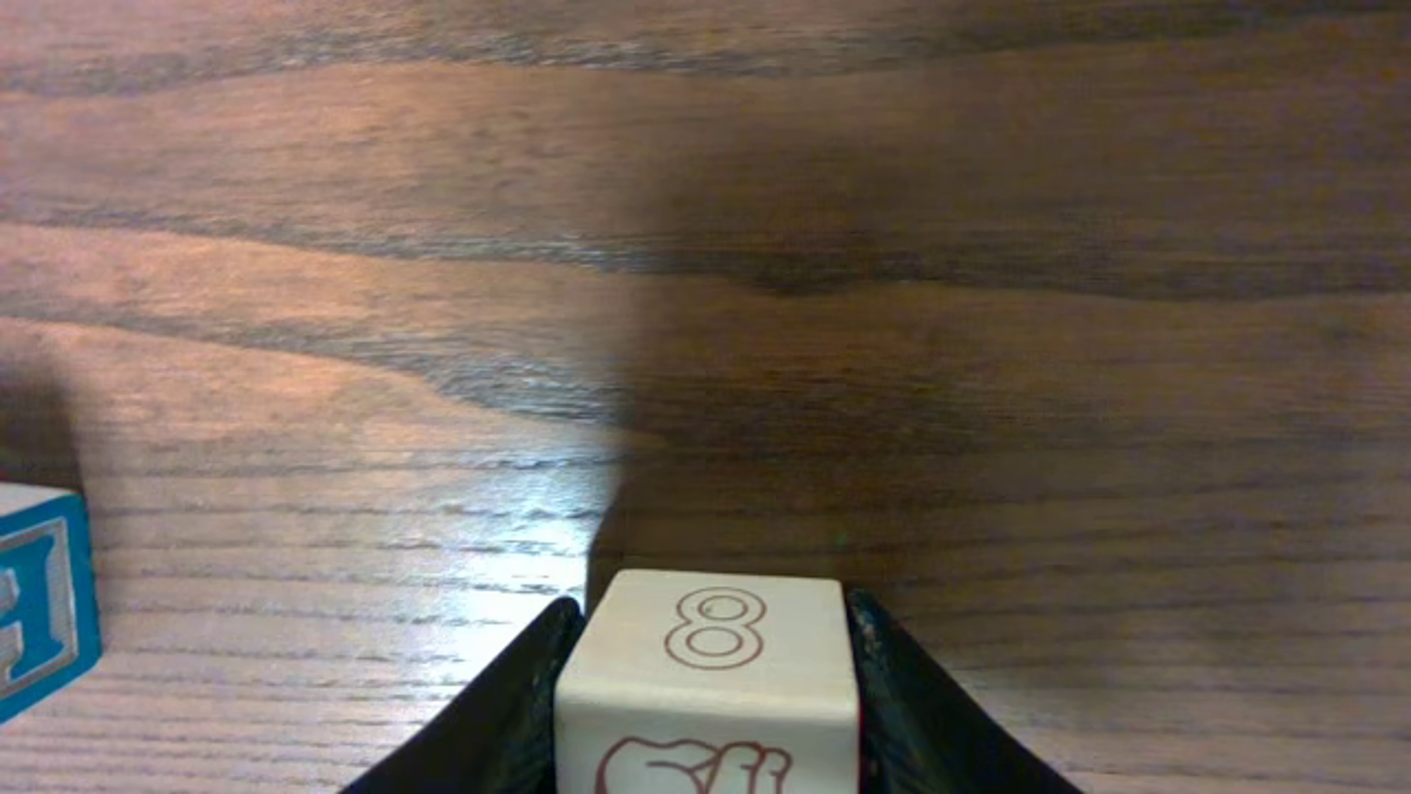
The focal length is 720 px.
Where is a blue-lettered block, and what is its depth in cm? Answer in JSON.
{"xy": [40, 601], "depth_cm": 10.5}
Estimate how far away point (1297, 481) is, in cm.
8.6
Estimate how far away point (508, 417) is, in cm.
9.8
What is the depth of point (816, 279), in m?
0.089
